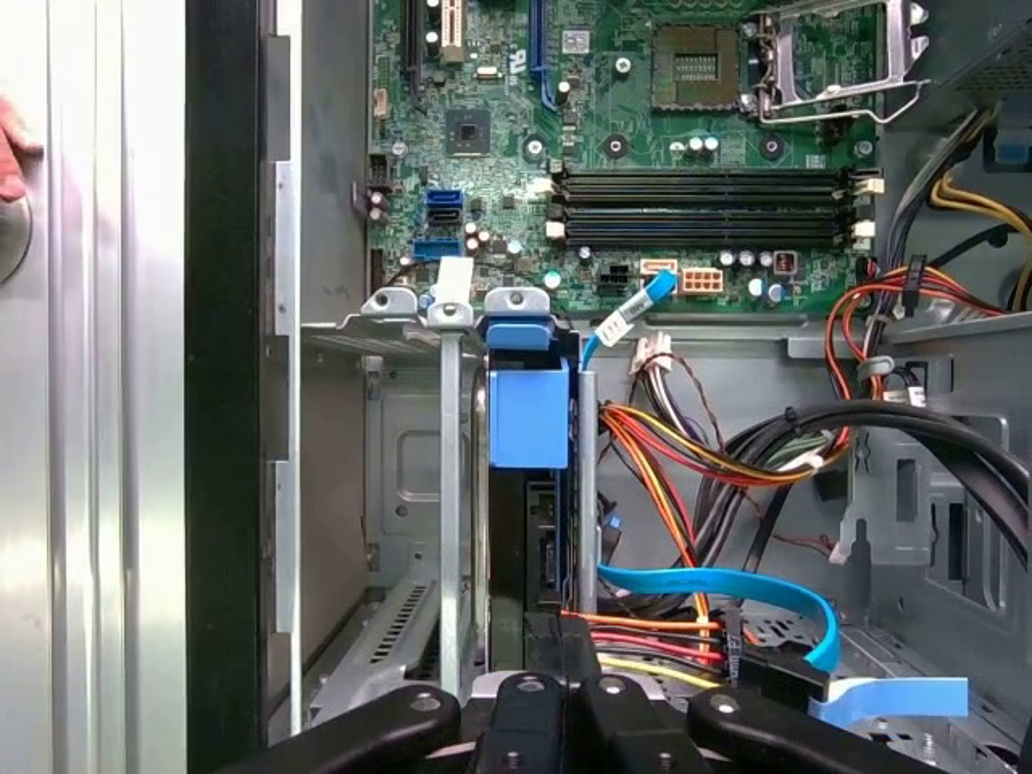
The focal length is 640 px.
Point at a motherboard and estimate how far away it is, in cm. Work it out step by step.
Position in the image: (582, 145)
Endpoints: (370, 158), (876, 158)
Apparent span = 876 - 370 = 506 px
Actual span: about 24.2 cm
Distance = focal length * actual span / apparent span = 640 * 24.2 / 506 = 30.6 cm
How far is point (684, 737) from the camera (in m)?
0.094
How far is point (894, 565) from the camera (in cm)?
26.3
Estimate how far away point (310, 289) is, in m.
0.244
